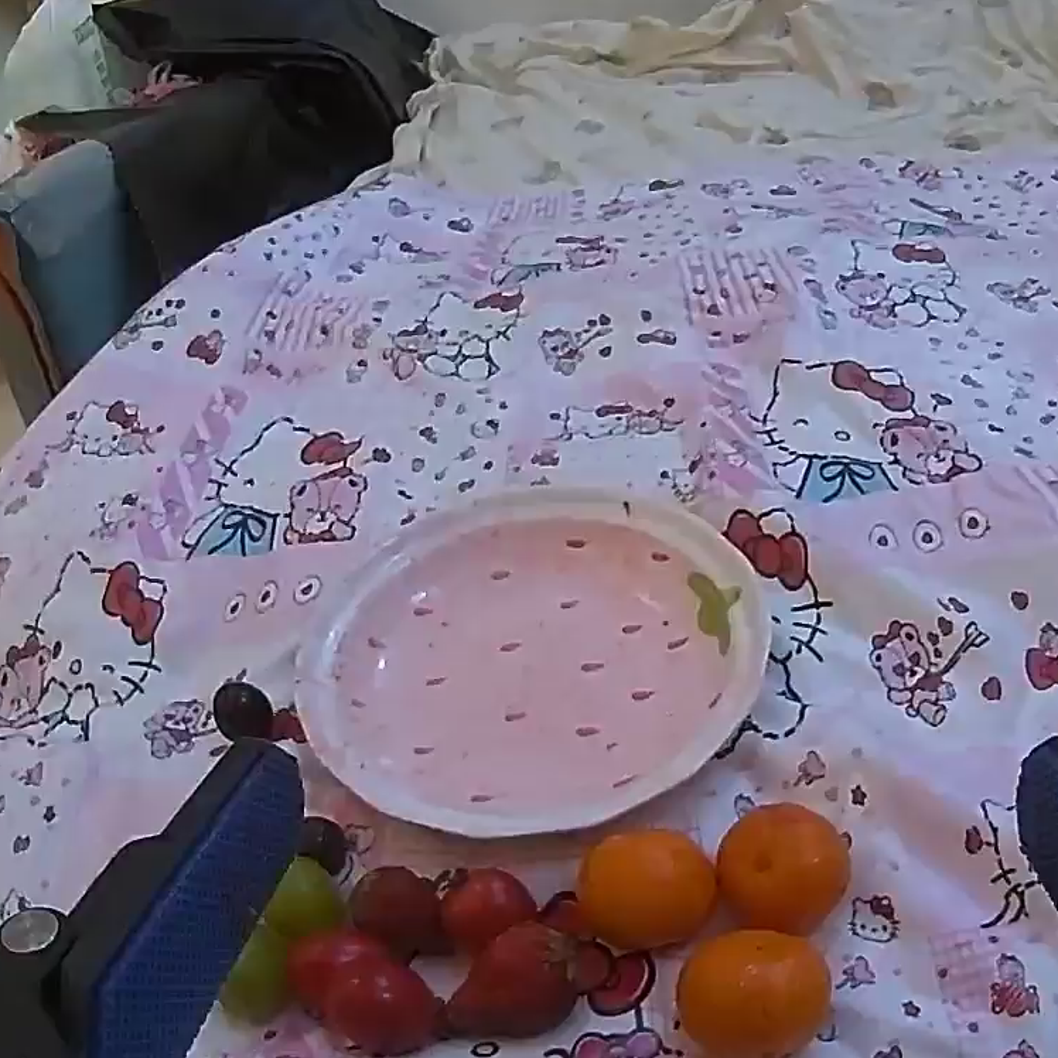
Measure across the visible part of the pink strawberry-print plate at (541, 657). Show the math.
Physical size ≈ 19.5 cm
Edges: (297, 702), (767, 623)
Apparent size = √((767 - 297)² + (702 - 623)²) = 477 px
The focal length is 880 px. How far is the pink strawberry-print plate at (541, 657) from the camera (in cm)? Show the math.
Distance = focal length × physical size / apparent size = 880 × 19.5 / 477 = 36.0 cm
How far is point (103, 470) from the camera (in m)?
0.454
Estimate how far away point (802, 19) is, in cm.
129.3
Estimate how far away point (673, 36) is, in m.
1.362
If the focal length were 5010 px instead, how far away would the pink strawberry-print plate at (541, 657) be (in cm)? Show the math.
Distance = focal length × physical size / apparent size = 5010 × 19.5 / 477 = 204.8 cm
